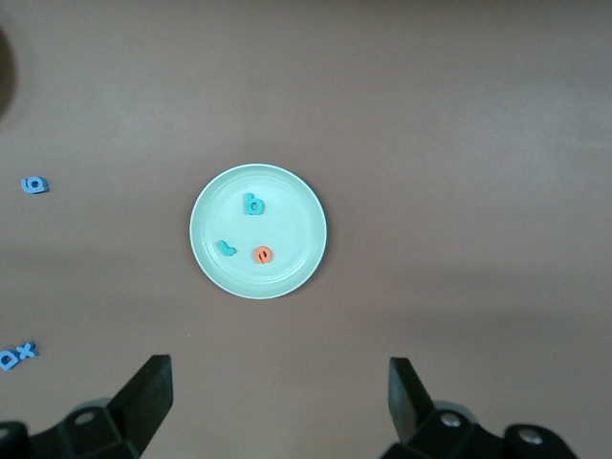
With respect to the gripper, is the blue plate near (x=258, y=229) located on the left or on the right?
left
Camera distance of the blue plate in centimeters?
55.4 cm
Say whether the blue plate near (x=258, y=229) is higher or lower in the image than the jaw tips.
higher
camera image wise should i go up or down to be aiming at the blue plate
up
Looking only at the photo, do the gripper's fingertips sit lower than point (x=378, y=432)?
no
